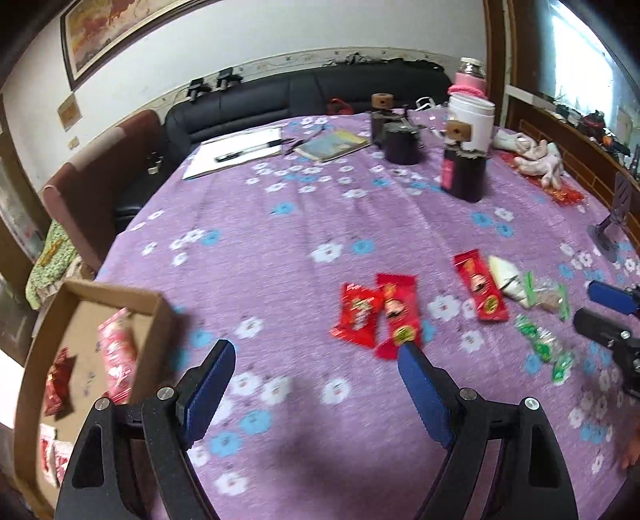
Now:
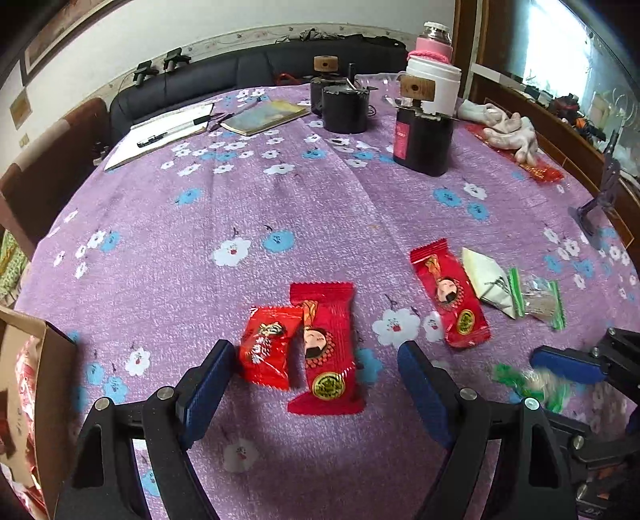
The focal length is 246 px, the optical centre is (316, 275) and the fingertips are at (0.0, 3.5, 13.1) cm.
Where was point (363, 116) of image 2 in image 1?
[416, 150]
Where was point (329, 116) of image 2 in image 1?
[389, 149]
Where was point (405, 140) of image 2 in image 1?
[450, 174]
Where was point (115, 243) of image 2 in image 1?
[217, 240]
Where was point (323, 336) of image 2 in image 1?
[401, 303]
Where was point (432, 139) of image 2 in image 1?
[470, 172]
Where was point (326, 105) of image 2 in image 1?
[386, 140]
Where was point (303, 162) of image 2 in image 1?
[373, 189]
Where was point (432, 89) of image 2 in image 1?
[470, 132]
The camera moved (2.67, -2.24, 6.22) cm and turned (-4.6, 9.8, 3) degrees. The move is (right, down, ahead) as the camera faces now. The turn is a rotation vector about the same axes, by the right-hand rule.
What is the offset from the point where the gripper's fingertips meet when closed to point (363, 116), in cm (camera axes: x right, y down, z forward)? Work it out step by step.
Same point in image 1: (416, 150)
Lens distortion: too large to triangulate
Depth by eye ≈ 24.4 cm
Right of the camera ≈ 5.6 cm
Down from the camera ≈ -18.9 cm
Offset = (right, down, depth) − fingertips = (5.6, -18.9, 24.4) − (0.0, 3.5, 13.1) = (5.6, -22.4, 11.3) cm
Would the fingertips close on that exact spot? no
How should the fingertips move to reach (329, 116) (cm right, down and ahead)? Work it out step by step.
Same point in image 1: (389, 149)
Lens distortion: too large to triangulate
Depth by eye ≈ 24.7 cm
Right of the camera ≈ 1.6 cm
Down from the camera ≈ -18.8 cm
Offset = (right, down, depth) − fingertips = (1.6, -18.8, 24.7) − (0.0, 3.5, 13.1) = (1.6, -22.3, 11.6) cm
Would the fingertips close on that exact spot? no
